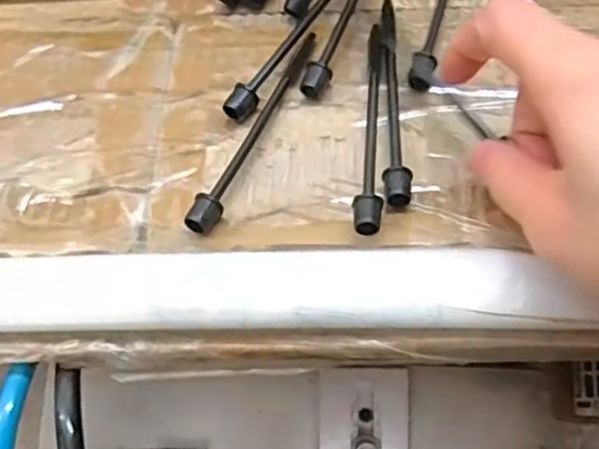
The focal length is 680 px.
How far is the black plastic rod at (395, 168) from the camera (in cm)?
26.4
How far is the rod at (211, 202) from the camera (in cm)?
25.9
